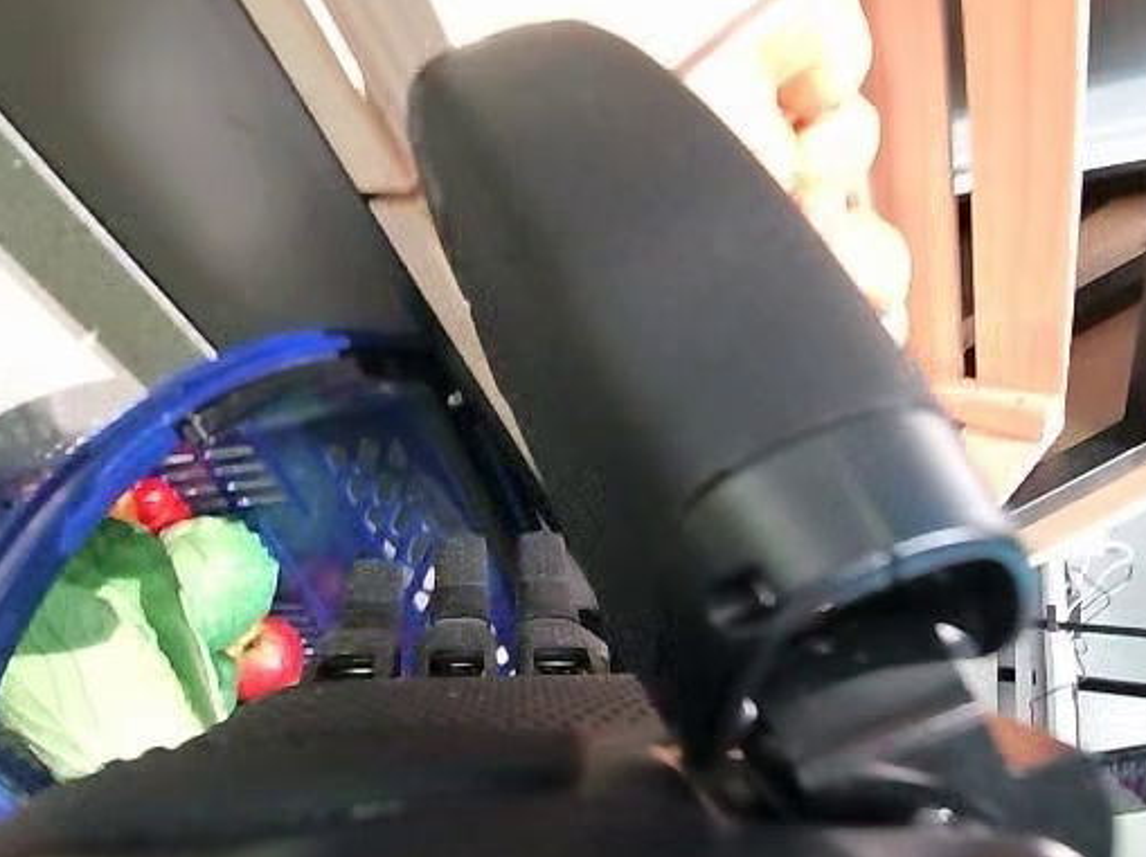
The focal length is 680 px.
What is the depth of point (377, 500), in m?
0.444
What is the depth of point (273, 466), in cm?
45.6
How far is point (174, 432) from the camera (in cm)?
25.0
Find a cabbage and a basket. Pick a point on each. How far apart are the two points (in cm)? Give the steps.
Cabbage: at (226, 570), depth ≈ 44.9 cm
Basket: at (332, 439), depth ≈ 42.1 cm
Gap across the image ≈ 11.4 cm
Depth gap = 44.9 − 42.1 = 2.8 cm
Total distance = √(gap across the image² + depth gap²) = √(11.4² + 2.8²) = 11.7 cm
